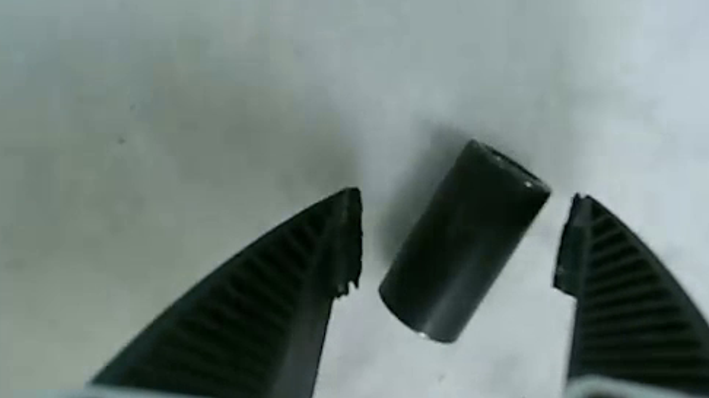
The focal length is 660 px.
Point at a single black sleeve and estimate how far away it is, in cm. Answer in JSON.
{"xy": [464, 242], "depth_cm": 11.9}
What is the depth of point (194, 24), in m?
0.120
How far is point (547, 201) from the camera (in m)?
0.132
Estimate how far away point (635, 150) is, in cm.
13.1
